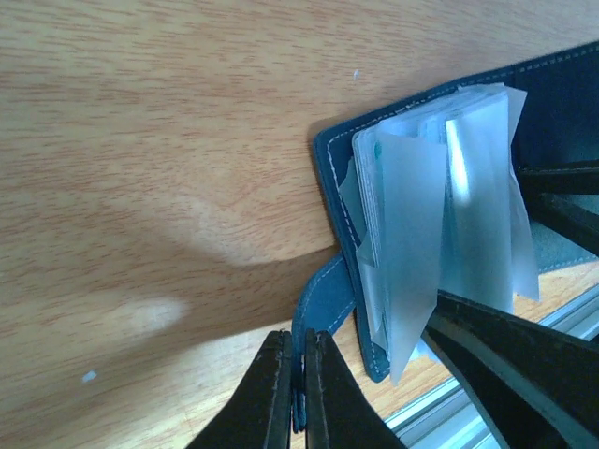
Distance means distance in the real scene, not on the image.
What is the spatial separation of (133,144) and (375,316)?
0.094m

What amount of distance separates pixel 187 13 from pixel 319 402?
92mm

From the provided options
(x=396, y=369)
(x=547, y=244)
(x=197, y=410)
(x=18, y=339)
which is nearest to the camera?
(x=18, y=339)

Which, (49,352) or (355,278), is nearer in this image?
(49,352)

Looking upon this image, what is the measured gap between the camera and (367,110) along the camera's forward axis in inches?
5.01

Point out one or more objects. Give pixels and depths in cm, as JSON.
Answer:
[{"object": "blue strap", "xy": [324, 290], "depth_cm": 11.9}, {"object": "card holder", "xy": [562, 103], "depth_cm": 16.2}]

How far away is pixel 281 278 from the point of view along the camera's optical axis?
11.7 centimetres

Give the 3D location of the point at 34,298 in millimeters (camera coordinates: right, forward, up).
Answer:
(-58, 80, -17)

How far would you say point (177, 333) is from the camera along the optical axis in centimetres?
10.0

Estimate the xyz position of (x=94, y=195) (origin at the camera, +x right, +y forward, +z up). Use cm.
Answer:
(-4.7, 8.4, 0.6)

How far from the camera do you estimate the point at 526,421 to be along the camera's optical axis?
10.8 centimetres

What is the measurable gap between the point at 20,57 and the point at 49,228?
1.39 inches

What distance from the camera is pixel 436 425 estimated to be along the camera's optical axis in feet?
0.659

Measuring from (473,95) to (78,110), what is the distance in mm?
128

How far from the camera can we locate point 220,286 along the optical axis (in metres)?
0.106

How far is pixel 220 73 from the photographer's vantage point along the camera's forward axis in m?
0.096

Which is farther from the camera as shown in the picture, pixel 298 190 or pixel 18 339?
pixel 298 190

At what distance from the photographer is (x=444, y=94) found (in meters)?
0.140
